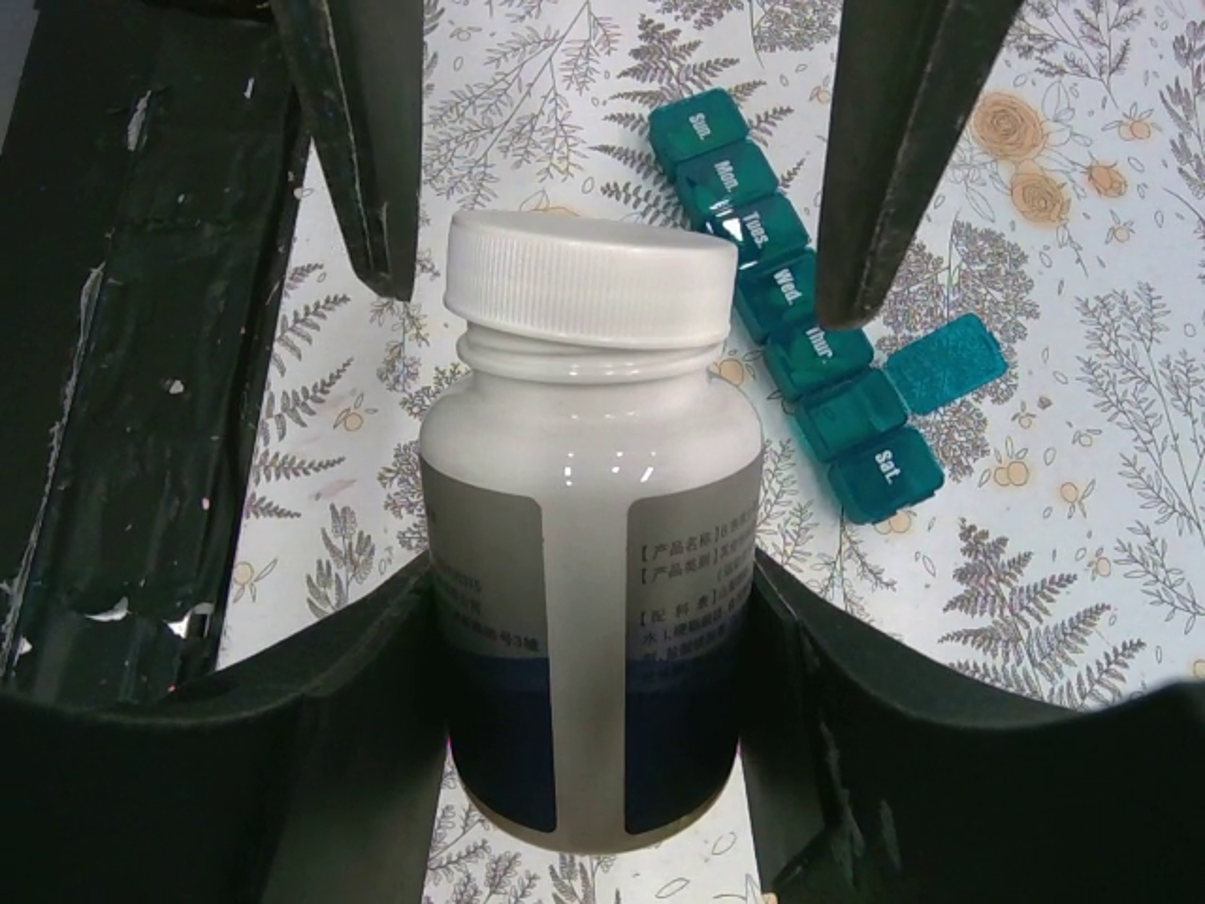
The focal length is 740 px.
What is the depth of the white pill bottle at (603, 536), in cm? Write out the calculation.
Actual span ≈ 4.6 cm
Edges: (427, 521), (754, 550)
Span in the image = √((754 - 427)² + (550 - 521)²) = 328 px
Depth = focal length · actual span / span in the image = 740 · 4.6 / 328 = 10.4 cm
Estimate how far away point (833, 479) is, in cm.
30.2
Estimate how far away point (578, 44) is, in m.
0.359
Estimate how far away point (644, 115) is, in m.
0.351
